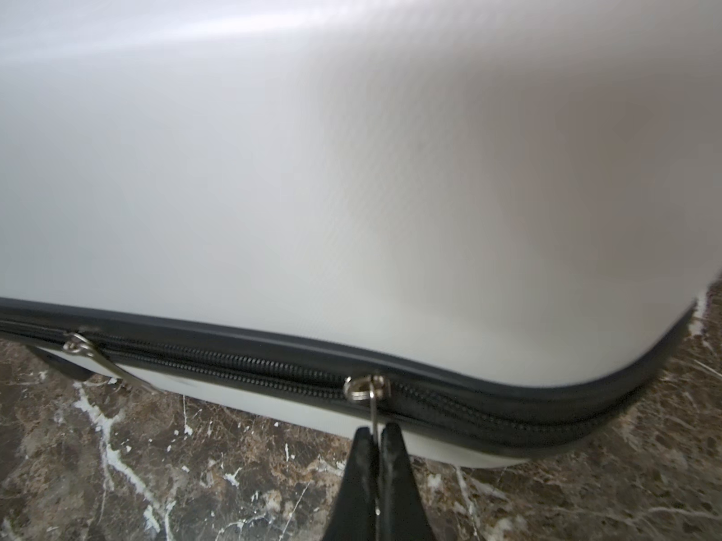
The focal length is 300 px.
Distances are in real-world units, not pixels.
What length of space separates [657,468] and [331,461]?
0.194 meters

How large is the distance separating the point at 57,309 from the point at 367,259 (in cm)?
13.5

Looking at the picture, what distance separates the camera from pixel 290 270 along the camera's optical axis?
64 millimetres

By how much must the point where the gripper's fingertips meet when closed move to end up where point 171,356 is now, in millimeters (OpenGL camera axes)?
(-73, 22, -16)

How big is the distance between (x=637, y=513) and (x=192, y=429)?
29.9 cm

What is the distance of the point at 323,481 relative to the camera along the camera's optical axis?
0.205 metres

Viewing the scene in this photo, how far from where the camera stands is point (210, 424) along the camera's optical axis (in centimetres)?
24.9

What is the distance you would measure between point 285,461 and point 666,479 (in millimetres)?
231

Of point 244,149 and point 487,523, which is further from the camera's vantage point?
point 487,523

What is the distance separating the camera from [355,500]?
2.53 inches

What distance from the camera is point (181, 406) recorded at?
0.867 ft

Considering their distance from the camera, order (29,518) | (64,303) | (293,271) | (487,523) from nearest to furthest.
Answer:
(293,271) → (64,303) → (487,523) → (29,518)

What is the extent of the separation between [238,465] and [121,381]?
153mm

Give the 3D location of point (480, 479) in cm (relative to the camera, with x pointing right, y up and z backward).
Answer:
(7.3, -11.9, -18.1)

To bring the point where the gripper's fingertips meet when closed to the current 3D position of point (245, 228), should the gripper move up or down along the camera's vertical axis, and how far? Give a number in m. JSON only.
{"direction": "up", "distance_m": 0.058}

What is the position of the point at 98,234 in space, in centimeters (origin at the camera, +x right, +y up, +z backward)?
(-6.4, 0.8, -7.8)

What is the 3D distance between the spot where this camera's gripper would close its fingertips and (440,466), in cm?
12.4

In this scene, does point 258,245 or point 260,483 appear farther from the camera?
point 260,483

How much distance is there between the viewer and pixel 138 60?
4.9cm

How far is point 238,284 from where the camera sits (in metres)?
0.074

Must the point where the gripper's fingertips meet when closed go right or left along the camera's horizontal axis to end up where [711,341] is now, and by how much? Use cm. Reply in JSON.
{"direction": "right", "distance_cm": 22.2}

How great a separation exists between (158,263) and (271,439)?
0.192m

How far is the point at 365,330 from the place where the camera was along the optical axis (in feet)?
0.238

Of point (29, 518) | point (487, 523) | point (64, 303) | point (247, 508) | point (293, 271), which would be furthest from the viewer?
point (29, 518)

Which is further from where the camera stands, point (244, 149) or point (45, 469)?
point (45, 469)

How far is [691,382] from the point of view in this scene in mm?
176

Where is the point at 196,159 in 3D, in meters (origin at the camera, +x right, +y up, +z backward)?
(-0.028, 0.018, -0.054)
